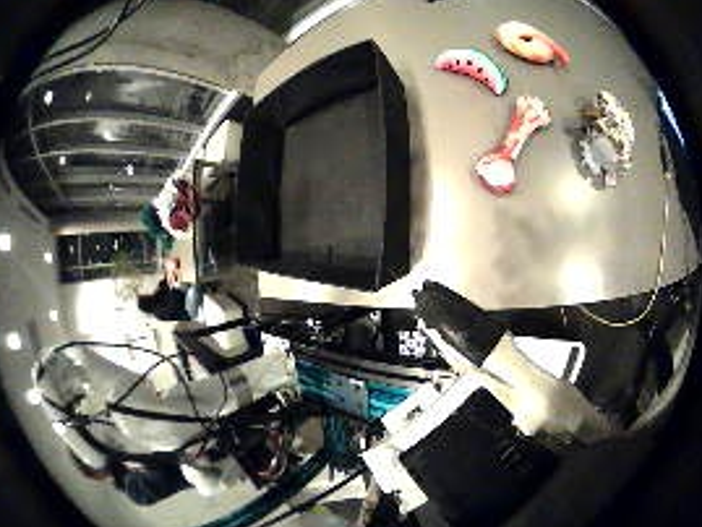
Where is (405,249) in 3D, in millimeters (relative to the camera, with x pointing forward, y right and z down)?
(321, 91, -24)

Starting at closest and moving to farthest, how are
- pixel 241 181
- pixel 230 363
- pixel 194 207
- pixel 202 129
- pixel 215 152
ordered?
pixel 241 181
pixel 230 363
pixel 194 207
pixel 215 152
pixel 202 129

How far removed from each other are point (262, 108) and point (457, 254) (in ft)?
1.795

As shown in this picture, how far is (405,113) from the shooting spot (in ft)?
0.987

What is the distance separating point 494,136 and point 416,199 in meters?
0.181

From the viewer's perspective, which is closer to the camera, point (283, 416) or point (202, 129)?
point (283, 416)

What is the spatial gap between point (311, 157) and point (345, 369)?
50.2 centimetres

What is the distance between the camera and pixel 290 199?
1.642ft

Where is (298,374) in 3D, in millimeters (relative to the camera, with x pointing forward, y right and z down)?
(469, -136, 296)

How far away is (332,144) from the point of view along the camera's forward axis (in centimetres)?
41.5

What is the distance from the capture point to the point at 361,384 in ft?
1.170

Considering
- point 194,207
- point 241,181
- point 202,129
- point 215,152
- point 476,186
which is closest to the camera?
point 476,186

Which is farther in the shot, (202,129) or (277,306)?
(202,129)

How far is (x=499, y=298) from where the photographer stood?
0.274 m

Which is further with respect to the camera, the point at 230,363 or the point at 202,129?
the point at 202,129

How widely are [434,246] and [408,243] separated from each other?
0.047m

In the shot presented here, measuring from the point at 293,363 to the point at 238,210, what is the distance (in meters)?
0.416

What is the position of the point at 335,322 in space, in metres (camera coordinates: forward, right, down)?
(0.521, -0.042, 0.160)

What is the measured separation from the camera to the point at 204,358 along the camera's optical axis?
2.070ft

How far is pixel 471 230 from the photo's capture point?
0.292 metres

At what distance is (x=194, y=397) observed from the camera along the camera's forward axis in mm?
271

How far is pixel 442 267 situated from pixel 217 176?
9.559ft

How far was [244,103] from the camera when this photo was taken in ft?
5.966
